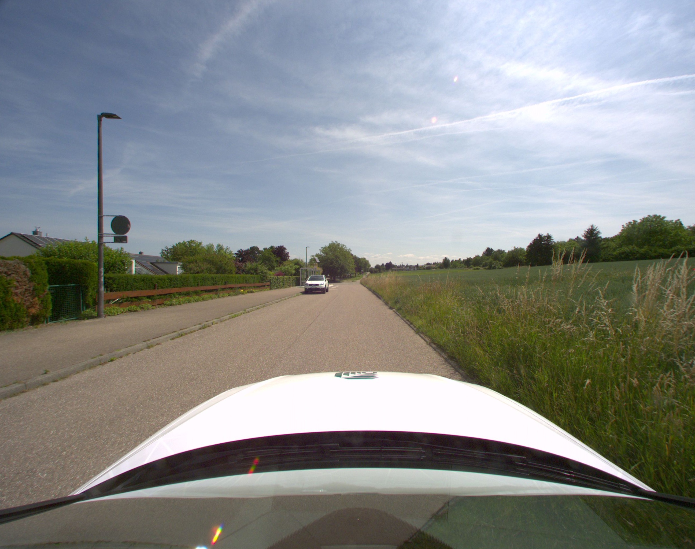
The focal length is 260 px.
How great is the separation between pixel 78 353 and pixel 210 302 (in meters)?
8.60

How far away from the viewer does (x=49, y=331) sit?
6.19m

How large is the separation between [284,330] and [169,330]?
2882 millimetres

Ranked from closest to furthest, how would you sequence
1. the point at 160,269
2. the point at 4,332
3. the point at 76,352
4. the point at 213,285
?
1. the point at 76,352
2. the point at 4,332
3. the point at 213,285
4. the point at 160,269

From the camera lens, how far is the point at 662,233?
6940 centimetres

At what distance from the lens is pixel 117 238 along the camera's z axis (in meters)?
7.91

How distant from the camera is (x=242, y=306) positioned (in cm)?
1182

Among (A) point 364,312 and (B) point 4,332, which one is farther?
(A) point 364,312

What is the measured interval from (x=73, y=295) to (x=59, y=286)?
1.98 feet

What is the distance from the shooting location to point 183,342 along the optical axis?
233 inches

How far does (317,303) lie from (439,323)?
9.07 m

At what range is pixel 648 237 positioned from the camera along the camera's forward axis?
6855cm

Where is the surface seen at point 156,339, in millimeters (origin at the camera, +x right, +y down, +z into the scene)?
(-4379, 1481, 5831)

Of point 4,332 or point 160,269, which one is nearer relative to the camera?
point 4,332

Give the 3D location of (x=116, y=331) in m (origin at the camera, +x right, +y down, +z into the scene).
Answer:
(-5.91, 1.45, 6.52)

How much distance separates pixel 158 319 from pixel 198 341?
10.4 ft

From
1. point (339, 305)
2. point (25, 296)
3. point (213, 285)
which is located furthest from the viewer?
point (213, 285)

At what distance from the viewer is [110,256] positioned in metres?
10.8

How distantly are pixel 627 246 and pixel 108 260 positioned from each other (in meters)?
95.1

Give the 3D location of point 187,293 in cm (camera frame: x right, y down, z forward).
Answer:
(-801, 98, 1262)

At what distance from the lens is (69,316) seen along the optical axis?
7.59 m

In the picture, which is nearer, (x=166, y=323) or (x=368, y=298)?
(x=166, y=323)

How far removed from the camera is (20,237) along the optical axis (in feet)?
77.3
